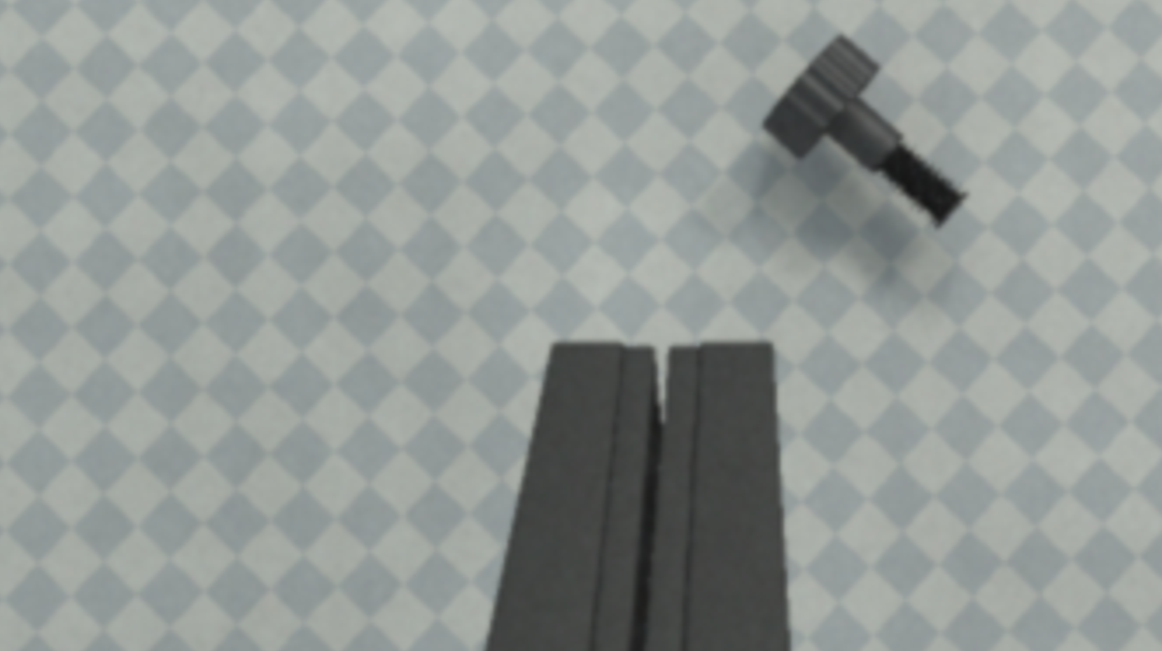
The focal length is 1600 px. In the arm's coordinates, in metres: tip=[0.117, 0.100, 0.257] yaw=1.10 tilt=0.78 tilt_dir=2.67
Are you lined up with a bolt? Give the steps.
Bolt: at (855, 127)
Where the gripper would land if lowered vertically: (739, 343)
Error right in the picture ≈ 0.022 m
Error up in the picture ≈ 0.041 m
Picture right, in the arm's axes = (cos(yaw), sin(yaw)) = (cos(1.10), sin(1.10)) = (0.454, 0.891)
Picture up, in the arm's axes = (-sin(yaw), cos(yaw)) = (-0.891, 0.454)
Move = error right * picture right + error up * picture up = 0.022 * (0.454, 0.891) + 0.041 * (-0.891, 0.454) = (-0.027, 0.038) m
Target = tip + move = (0.117, 0.100) + (-0.027, 0.038) = (0.090, 0.138) m
Length of the move = sqrt((-0.027)^2 + 0.038^2) = 0.047 m
Lined up (within 0.02 m)? 0.047 >= 0.02, so no
